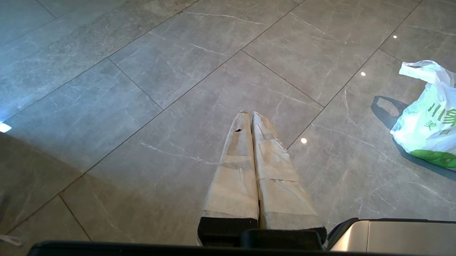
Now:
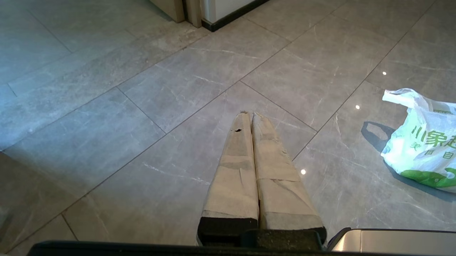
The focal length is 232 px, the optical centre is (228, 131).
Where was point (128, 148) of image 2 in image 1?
[123, 126]
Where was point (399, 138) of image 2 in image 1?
[412, 114]
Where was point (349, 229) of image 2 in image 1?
[356, 219]
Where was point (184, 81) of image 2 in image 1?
[181, 51]
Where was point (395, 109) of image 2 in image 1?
[409, 82]
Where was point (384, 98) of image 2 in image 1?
[401, 71]
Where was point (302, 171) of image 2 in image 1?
[307, 150]
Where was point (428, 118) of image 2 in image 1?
[449, 95]
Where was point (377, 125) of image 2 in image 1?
[389, 100]
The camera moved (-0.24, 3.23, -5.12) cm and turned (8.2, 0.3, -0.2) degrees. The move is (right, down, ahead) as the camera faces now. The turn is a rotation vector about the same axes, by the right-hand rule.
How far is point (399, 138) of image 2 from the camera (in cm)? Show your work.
Match in image 1: (412, 114)
Lens distortion: small
Corrected for the turn = (412, 114) rotated by (-8.2, -0.3, 0.2) degrees = (410, 148)
Parallax in x = 410 - 399 = 11 px
Pixels from centre = 410 - 228 = 182 px
Depth = (focal length * move right - pixels from centre * move ahead) / parallax = (232 * (-0.24) - 182 * (-5.12)) / 11 = (-55.68 - (-931.84)) / 11 = 876.16 / 11 = 79.7 cm
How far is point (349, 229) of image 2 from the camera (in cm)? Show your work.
Match in image 1: (356, 219)
Lens distortion: small
Corrected for the turn = (356, 219) rotated by (-8.2, -0.3, 0.2) degrees = (363, 260)
Parallax in y = 260 - 229 = 31 px
Pixels from centre = 260 - 131 = 129 px
Depth = (focal length * move down - pixels from centre * move ahead) / parallax = (232 * 3.23 - 129 * (-5.12)) / 31 = (749.36 - (-660.48)) / 31 = 1409.84 / 31 = 45.5 cm
